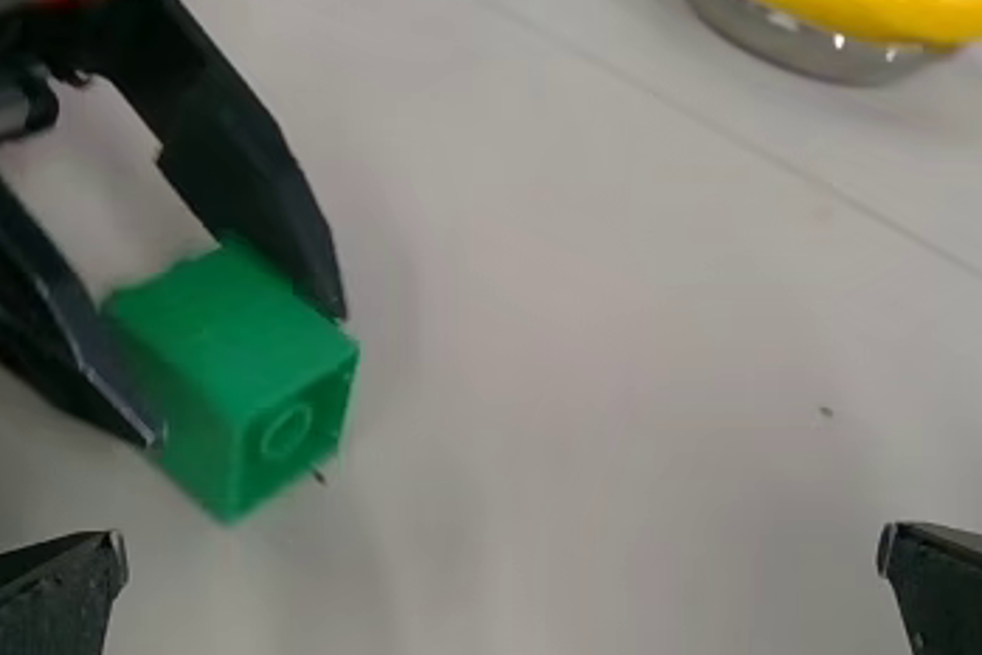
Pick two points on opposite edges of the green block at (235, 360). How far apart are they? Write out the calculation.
Real span ≈ 4.8 cm
Edges: (190, 260), (292, 486)
Span in the image = √((292 - 190)² + (486 - 260)²) = 248 px
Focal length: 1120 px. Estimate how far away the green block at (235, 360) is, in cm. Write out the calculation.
Depth = focal length · real span / span in the image = 1120 · 4.8 / 248 = 21.7 cm
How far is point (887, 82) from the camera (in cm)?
45.2
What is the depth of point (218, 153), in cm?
22.2
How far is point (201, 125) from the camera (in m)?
0.221
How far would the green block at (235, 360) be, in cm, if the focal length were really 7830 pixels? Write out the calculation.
Depth = focal length · real span / span in the image = 7830 · 4.8 / 248 = 151.5 cm
